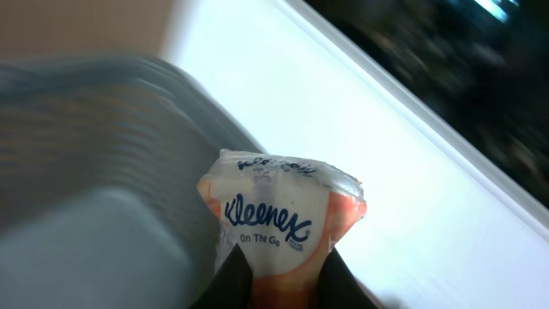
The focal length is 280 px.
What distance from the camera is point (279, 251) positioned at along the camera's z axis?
2.75 inches

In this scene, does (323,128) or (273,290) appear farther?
(323,128)

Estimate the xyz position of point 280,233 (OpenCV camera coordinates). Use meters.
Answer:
(0.001, 0.020, 0.070)

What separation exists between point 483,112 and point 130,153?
6.106ft

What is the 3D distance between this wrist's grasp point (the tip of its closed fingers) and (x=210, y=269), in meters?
0.398

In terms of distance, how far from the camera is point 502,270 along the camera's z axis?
0.494 metres

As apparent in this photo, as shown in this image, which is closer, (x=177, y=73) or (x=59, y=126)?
(x=59, y=126)

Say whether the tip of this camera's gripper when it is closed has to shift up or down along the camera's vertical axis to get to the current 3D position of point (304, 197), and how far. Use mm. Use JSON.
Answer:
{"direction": "up", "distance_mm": 23}

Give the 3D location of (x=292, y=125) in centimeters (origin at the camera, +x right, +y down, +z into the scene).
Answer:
(3.4, -6.0, 57.1)

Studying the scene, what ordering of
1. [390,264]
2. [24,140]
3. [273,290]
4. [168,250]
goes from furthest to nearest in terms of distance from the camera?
1. [390,264]
2. [168,250]
3. [24,140]
4. [273,290]

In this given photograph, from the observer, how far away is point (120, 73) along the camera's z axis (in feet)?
1.079

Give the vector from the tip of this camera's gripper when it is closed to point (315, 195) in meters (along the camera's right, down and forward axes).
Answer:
(0.011, -0.023, -0.023)

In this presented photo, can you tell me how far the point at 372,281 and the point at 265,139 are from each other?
413mm

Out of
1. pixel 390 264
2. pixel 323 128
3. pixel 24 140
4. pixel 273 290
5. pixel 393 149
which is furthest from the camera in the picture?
pixel 390 264

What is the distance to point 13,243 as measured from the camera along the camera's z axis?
0.359 m

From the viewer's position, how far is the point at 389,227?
56.5cm

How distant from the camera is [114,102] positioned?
0.349 metres

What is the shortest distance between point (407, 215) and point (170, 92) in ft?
1.544

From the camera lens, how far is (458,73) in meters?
1.575

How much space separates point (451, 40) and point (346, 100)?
1.431 metres

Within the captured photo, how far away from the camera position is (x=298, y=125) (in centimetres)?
56.6

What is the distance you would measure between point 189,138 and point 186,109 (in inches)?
1.56

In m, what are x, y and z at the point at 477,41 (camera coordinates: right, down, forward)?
(1.080, -0.609, 1.481)

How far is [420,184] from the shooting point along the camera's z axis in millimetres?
499

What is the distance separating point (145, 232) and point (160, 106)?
0.215 metres

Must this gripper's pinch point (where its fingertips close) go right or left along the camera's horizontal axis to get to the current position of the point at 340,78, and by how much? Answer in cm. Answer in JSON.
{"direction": "right", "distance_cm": 11.3}

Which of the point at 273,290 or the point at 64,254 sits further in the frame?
the point at 64,254
